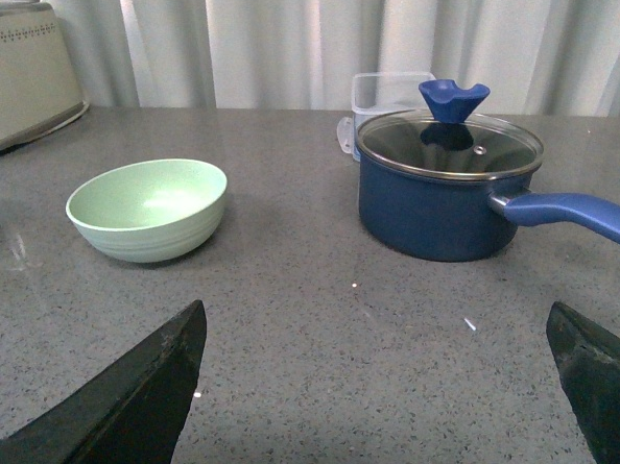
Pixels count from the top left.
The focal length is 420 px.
From the viewpoint of someone looking out from the camera, is the dark blue saucepan on their right or left?
1) left
2) right
=> 2
Starting from the middle of the photo, should the arm slide right or left to touch the dark blue saucepan?
1) right
2) left
=> 1
